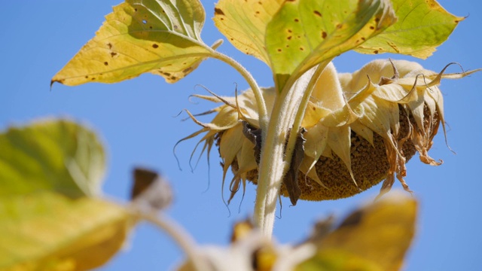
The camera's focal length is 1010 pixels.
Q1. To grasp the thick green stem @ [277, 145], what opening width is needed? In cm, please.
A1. Around 2.2 centimeters

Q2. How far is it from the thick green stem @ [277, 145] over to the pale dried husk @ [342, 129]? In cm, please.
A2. Around 12.3 centimeters

